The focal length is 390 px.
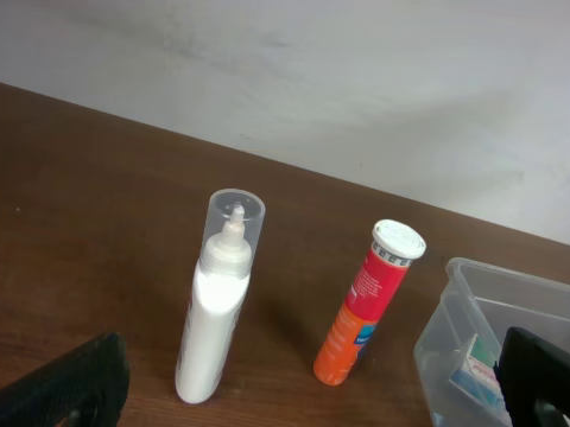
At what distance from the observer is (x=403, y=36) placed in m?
0.527

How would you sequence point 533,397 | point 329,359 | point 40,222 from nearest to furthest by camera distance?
point 533,397 < point 329,359 < point 40,222

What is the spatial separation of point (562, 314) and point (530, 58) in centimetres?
39.7

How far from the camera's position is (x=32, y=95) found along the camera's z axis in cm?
57.0

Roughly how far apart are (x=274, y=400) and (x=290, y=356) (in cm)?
4.1

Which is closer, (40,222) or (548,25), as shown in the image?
(40,222)

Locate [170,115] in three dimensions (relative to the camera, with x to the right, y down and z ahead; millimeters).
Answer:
(-170, -147, 594)

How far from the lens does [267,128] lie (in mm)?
600

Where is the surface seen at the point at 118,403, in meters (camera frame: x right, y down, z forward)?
(-0.040, 0.046, 0.095)

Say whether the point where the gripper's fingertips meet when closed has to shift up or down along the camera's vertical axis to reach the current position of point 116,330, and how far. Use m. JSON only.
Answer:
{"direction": "down", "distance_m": 0.051}

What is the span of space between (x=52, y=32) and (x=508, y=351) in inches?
25.44

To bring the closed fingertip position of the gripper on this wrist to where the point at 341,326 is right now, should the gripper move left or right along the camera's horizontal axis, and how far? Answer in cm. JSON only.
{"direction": "right", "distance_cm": 3.3}

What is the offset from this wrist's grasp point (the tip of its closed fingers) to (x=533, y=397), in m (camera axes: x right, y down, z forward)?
(0.046, 0.006, -0.018)

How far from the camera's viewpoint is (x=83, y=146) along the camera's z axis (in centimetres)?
49.2

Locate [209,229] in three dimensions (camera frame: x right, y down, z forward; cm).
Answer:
(-4.0, 0.9, 20.9)

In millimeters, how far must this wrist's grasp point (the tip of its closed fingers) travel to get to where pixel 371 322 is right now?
181

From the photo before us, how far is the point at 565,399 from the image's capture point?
6.7 centimetres

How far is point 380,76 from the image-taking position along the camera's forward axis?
55.5 centimetres

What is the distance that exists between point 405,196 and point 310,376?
430 mm

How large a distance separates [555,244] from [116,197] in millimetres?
723

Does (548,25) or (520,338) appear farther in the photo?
(548,25)

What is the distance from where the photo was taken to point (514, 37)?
520 millimetres

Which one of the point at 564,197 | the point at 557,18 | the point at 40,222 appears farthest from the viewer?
the point at 564,197

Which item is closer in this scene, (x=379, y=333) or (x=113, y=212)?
(x=379, y=333)

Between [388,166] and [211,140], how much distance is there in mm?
287

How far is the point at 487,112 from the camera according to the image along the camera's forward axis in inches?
22.59

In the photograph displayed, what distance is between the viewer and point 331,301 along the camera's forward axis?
37.5cm
